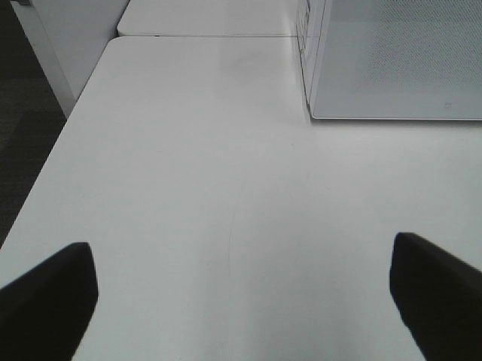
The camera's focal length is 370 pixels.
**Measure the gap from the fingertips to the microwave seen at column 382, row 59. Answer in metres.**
0.407 m

